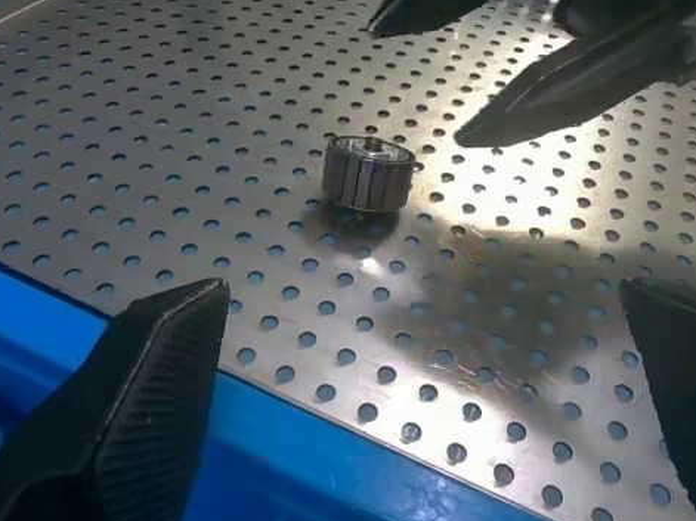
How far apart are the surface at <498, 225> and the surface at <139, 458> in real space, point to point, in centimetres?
About 20.3 centimetres.
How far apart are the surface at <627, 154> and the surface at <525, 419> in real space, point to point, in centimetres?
About 16.7 centimetres.
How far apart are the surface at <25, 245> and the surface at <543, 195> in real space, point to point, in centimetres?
About 21.8 centimetres.
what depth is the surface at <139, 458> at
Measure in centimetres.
Somewhere near 6.8 centimetres.
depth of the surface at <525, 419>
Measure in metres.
The camera is 0.186 metres from the surface at <525, 419>.
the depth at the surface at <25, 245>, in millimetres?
225 millimetres or so.
